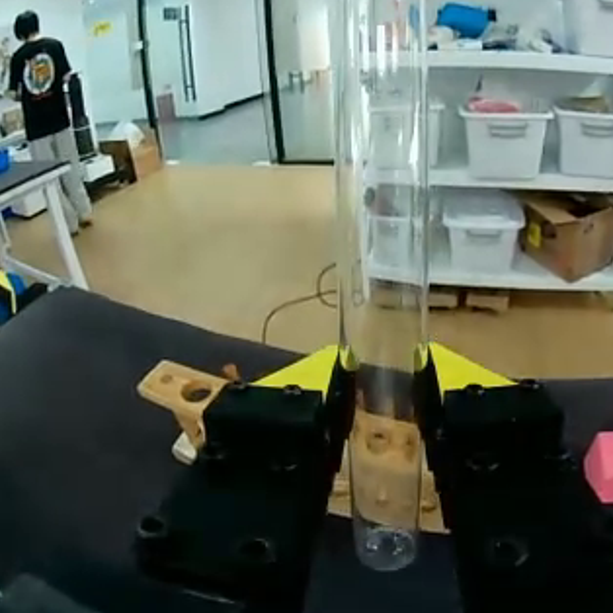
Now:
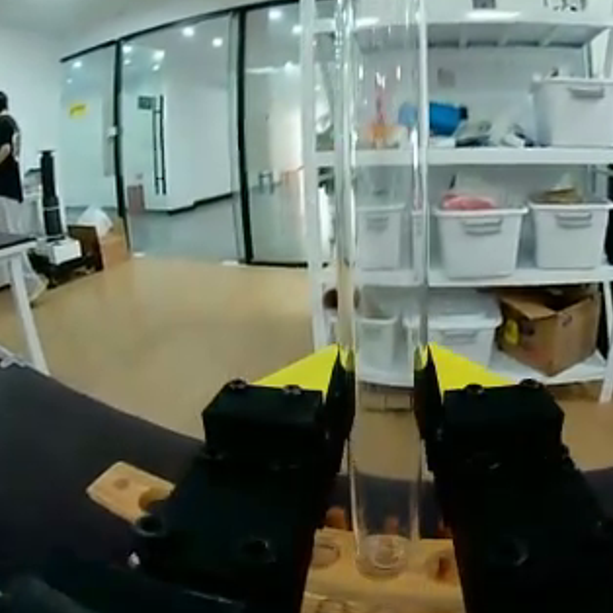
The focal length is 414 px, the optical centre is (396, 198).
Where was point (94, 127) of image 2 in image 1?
[120, 44]
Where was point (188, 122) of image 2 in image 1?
[215, 28]
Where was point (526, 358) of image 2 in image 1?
[547, 261]
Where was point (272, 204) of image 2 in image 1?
[302, 103]
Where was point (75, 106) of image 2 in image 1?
[98, 25]
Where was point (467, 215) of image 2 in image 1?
[492, 117]
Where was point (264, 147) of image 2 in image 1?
[293, 47]
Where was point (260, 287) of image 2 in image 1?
[292, 187]
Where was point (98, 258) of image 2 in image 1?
[131, 171]
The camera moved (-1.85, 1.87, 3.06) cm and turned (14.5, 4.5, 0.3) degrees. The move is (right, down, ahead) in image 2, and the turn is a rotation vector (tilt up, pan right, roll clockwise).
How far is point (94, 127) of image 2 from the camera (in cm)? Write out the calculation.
Same point in image 1: (120, 44)
Lens distortion: too large to triangulate
Estimated depth ≈ 363.1 cm
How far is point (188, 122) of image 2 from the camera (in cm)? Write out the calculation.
Same point in image 1: (215, 28)
Lens distortion: too large to triangulate
Estimated depth ≈ 366.7 cm
